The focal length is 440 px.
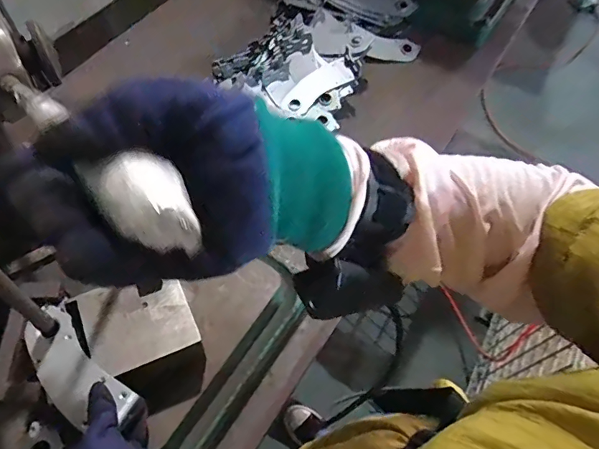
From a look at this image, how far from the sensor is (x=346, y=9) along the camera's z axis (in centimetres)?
104.8

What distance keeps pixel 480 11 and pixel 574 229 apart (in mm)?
973

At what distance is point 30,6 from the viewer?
1128 millimetres

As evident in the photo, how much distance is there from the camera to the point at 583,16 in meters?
2.412

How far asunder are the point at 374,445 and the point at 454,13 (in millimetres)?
1072

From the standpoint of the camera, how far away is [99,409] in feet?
1.416

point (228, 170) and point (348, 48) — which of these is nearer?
point (228, 170)

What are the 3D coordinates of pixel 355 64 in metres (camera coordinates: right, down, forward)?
(0.105, -0.320, 0.910)

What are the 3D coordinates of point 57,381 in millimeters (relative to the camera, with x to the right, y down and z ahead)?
(-271, 177, 451)

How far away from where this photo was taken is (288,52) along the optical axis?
0.917 m

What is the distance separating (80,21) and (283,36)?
31.88 inches

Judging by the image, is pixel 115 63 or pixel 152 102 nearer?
pixel 152 102

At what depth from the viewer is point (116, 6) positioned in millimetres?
1417

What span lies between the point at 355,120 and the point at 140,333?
631mm

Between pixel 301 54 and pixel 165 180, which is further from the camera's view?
pixel 301 54

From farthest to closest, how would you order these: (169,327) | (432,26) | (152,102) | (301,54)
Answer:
(432,26) → (301,54) → (169,327) → (152,102)

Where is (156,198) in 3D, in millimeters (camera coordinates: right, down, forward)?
(-61, -11, 177)

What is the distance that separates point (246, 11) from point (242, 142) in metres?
0.970

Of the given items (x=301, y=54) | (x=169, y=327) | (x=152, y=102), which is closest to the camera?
(x=152, y=102)

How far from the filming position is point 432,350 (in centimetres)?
138.2

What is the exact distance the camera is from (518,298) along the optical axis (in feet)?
1.104

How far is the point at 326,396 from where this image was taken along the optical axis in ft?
4.542

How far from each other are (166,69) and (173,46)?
0.055m
